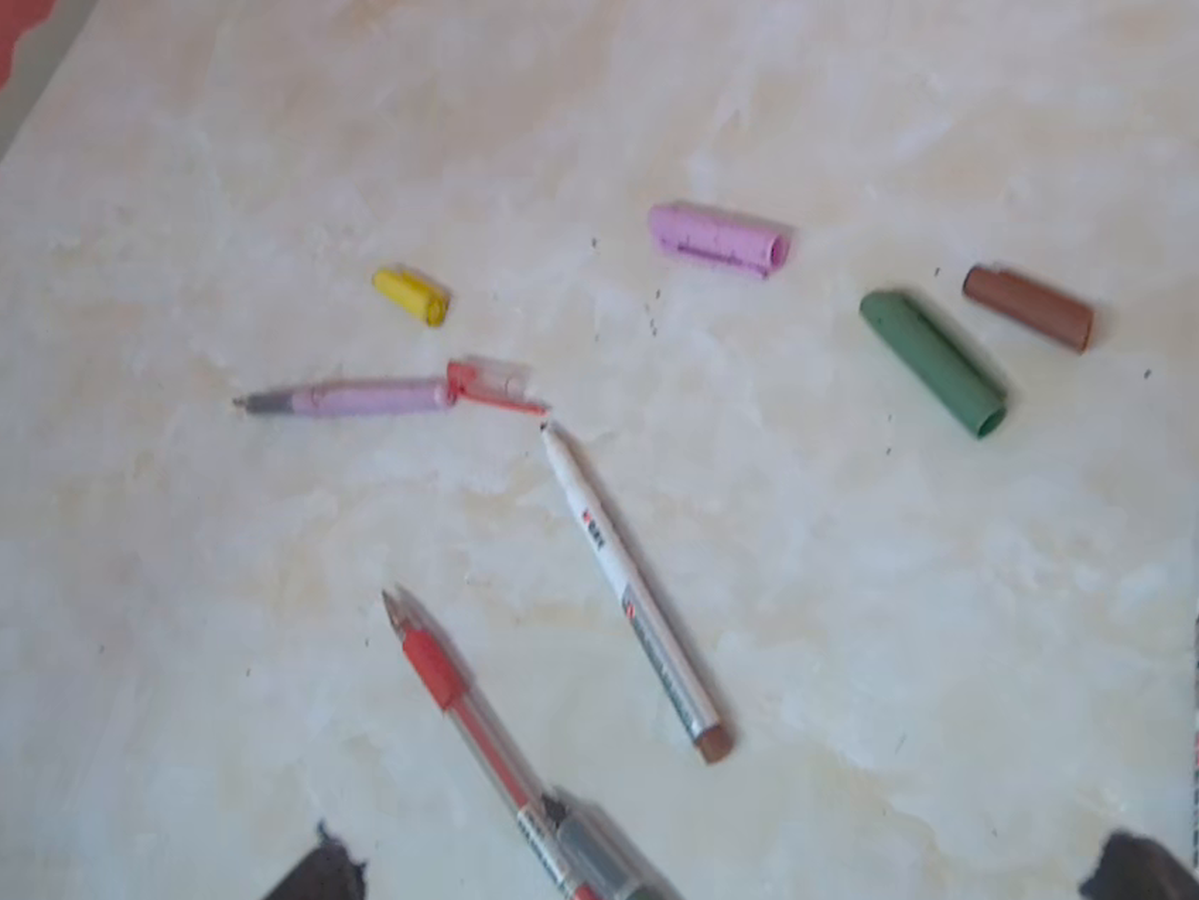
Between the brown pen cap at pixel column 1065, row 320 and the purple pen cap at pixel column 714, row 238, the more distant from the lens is the purple pen cap.
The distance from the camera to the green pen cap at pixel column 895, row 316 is 0.31 m.
